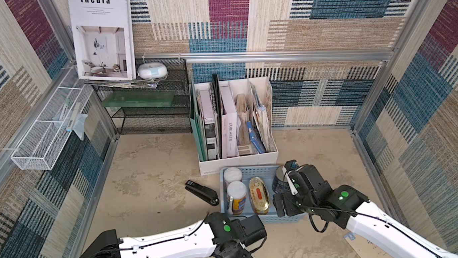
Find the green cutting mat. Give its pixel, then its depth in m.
(117, 99), 0.994 m
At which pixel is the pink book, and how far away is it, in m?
(228, 104), 0.964 m
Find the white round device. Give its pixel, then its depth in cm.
(146, 70), 89.7 cm
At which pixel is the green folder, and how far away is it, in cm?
(198, 125), 86.7 cm
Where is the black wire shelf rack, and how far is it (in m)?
(167, 106), 0.962 m
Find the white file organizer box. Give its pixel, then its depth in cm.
(237, 119), 95.8 cm
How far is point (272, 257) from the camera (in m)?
0.854
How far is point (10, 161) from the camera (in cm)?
63.4
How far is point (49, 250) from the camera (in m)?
0.809
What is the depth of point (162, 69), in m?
0.890
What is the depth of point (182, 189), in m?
1.026
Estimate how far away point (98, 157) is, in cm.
113.8
